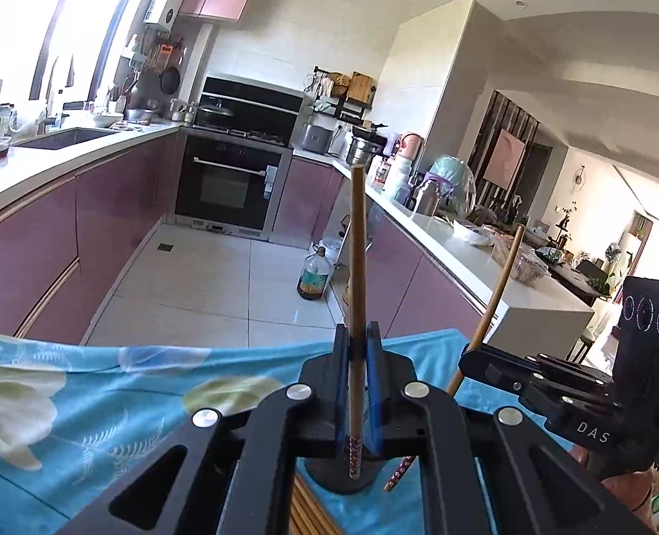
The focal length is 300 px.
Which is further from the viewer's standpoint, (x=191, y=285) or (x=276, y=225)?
(x=276, y=225)

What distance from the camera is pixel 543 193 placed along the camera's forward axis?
3734 mm

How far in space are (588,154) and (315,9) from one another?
14.893ft

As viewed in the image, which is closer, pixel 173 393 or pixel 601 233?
pixel 173 393

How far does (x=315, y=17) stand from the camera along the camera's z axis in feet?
6.74

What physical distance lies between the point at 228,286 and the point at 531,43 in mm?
3018

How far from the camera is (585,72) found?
4.370 feet

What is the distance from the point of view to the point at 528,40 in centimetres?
156.3

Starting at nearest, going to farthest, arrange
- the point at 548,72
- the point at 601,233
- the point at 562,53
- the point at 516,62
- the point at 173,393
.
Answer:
the point at 173,393 < the point at 562,53 < the point at 548,72 < the point at 516,62 < the point at 601,233

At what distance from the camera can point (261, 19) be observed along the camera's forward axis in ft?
6.50

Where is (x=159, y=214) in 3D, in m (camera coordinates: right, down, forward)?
(-1.299, -0.384, 2.026)

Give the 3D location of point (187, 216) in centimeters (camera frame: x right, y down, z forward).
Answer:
(-114.6, -39.7, 224.0)

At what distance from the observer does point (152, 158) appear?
61.51 inches

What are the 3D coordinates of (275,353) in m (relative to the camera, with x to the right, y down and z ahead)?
(-0.080, 0.126, 0.432)

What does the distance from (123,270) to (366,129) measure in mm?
1801

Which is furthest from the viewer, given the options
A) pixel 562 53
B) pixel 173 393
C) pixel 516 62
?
pixel 516 62

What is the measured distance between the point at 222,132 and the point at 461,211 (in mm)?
1745

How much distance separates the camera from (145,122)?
5.077 ft

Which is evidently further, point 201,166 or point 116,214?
point 201,166

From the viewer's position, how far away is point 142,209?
1621 millimetres

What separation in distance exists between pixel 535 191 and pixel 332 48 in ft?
11.66

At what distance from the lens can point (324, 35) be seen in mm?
2169

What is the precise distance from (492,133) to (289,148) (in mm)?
2529
